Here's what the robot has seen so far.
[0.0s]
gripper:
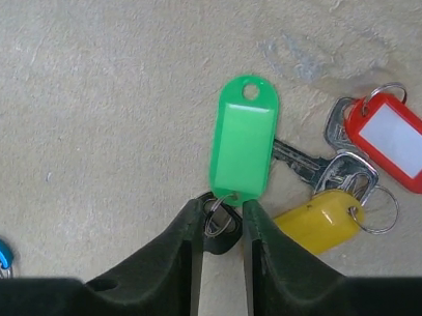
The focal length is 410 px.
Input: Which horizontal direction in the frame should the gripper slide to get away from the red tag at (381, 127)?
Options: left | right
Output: left
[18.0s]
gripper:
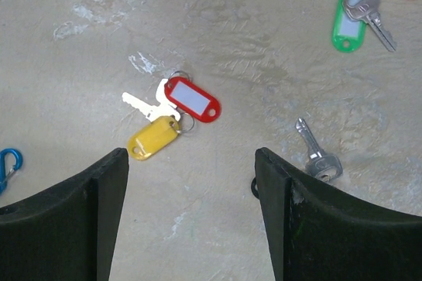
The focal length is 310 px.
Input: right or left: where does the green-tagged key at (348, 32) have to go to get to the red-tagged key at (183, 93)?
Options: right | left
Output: left
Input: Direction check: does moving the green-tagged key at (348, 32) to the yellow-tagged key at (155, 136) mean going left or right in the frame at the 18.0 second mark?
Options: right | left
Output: left
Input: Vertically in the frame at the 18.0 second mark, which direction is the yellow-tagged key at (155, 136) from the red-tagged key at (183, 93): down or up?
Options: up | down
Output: down
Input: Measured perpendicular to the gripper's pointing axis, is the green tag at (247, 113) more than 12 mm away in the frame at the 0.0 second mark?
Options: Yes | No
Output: Yes
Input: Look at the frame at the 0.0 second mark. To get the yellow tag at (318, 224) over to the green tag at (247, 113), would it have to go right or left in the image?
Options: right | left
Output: left
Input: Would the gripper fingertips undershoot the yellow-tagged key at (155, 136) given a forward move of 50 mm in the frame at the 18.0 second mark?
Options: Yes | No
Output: Yes
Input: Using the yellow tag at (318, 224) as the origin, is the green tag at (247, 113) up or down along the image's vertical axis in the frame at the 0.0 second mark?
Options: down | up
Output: up
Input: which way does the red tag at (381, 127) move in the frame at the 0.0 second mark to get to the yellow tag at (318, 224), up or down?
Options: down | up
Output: down
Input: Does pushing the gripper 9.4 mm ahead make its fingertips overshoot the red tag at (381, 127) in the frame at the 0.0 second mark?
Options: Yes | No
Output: No
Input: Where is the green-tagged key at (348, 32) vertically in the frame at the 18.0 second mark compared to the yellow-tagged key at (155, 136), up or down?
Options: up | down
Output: up
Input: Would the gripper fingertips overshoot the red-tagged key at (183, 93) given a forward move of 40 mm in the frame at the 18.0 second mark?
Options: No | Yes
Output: No
